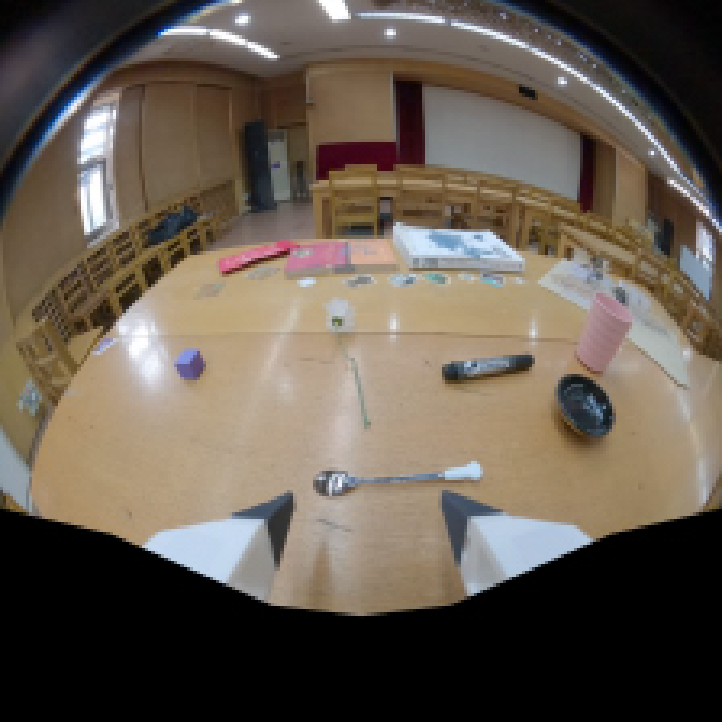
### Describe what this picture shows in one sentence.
A gripper reaches over a wooden table holding a spoon, a flower, a purple cube, a black marker, a pink cup, a small dark bowl and some books, in a large room with wooden chairs and a white screen.

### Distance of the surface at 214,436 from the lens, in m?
0.27 m.

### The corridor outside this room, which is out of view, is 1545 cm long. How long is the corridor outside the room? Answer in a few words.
1545 cm

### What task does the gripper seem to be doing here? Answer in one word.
Grasping

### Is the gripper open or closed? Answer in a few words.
It is open.

